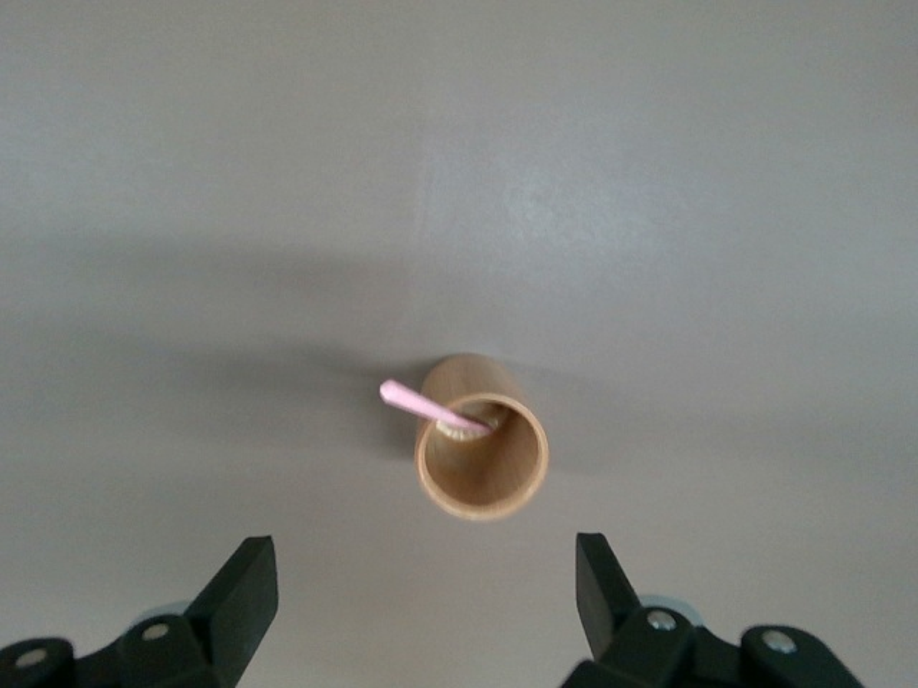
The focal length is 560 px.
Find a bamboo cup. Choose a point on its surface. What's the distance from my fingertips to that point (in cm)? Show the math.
Where the fingertips would meet: pixel (426, 548), depth ~ 16.4 cm
Bamboo cup: pixel (479, 479), depth ~ 39.2 cm
Forward = object depth - fingertip depth = 39.2 - 16.4 = 22.8 cm
Right of the fingertips ~ 2.3 cm
Down from the fingertips ~ 3.4 cm
Distance = sqrt(forward**2 + right**2 + down**2) = sqrt(22.8**2 + 2.3**2 + 3.4**2) = 23.2 cm
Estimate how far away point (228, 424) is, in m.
0.448
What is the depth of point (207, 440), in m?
0.450
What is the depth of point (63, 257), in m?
0.416
